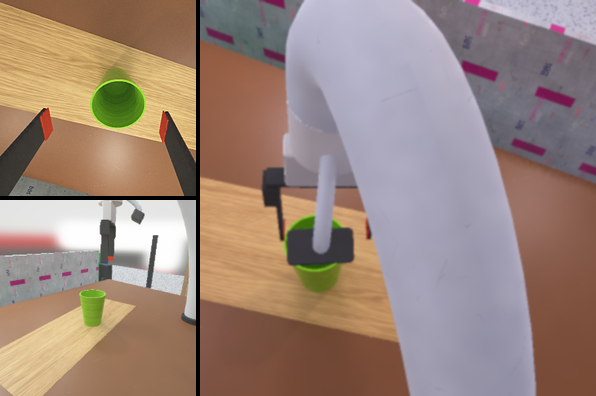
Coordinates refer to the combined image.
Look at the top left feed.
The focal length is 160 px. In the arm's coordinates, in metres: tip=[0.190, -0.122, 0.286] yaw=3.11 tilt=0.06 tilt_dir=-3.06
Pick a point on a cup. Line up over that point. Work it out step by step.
Cup: at (117, 101)
Spot straight below the gripper: (108, 62)
Offset right in the picture ≈ 0.019 m
Offset up in the picture ≈ -0.075 m
Picture right, in the arm's axes = (cos(yaw), sin(yaw)) = (cos(3.11), sin(3.11)) = (-1.000, 0.032)
Picture up, in the arm's axes = (-sin(yaw), cos(yaw)) = (-0.032, -1.000)
Move = offset right * picture right + offset up * picture up = 0.019 * (-1.000, 0.032) + (-0.075) * (-0.032, -1.000) = (-0.017, 0.076) m
Target = tip + move = (0.190, -0.122) + (-0.017, 0.076) = (0.173, -0.046) m
Length of the move = sqrt((-0.017)^2 + 0.076^2) = 0.078 m
Lined up to begin with (within 0.02 m)? 0.078 >= 0.02, so no
